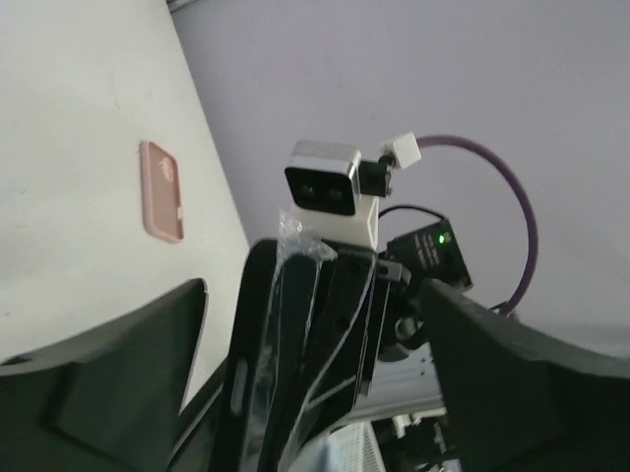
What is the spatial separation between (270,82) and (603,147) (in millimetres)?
679

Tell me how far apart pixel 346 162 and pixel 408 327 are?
0.176 meters

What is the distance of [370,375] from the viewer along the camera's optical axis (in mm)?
252

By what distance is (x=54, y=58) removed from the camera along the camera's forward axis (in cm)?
44.7

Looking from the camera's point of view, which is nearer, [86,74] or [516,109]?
[86,74]

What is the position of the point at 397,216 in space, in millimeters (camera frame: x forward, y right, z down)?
(836, 172, -54)

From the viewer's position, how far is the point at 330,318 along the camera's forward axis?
8.46 inches

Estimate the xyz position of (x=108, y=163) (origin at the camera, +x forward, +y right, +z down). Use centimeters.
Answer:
(48.8, -26.6, -10.0)

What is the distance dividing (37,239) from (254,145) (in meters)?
0.551

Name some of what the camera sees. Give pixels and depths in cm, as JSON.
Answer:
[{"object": "phone", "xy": [161, 193], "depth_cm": 57.4}]

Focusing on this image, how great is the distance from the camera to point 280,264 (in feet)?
0.458

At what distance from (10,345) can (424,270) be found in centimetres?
34.1

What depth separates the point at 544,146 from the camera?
0.754m

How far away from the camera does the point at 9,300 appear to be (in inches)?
12.79

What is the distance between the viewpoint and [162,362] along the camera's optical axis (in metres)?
0.108

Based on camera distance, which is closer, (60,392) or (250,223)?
(60,392)

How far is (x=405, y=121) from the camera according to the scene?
79.3 centimetres

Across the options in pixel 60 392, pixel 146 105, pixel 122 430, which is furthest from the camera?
pixel 146 105
